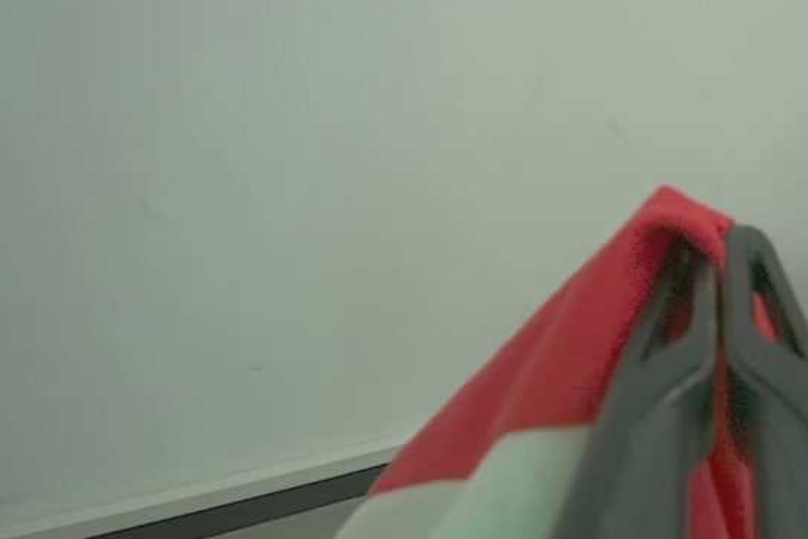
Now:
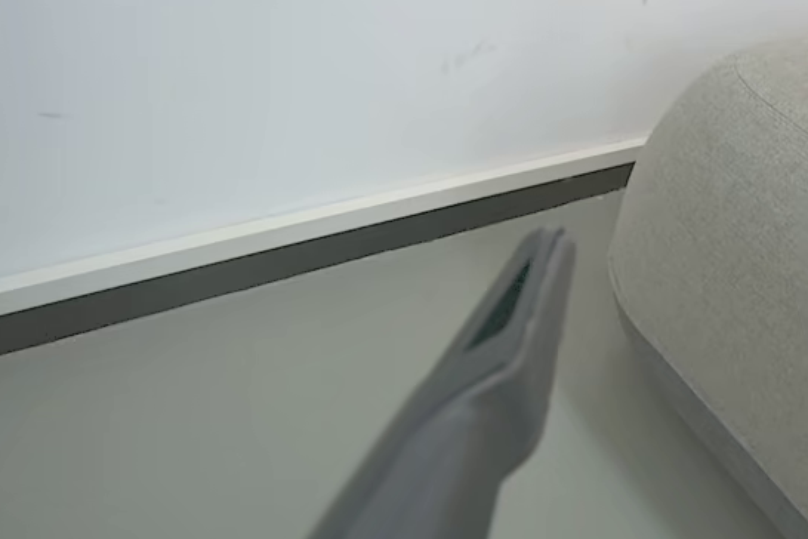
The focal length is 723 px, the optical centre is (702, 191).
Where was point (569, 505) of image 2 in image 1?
out of view
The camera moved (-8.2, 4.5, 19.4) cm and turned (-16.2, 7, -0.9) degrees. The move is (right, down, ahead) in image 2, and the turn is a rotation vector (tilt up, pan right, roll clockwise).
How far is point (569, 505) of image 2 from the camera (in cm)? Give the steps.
Match in image 1: out of view, so can't triangulate
Depth ≈ 56.3 cm
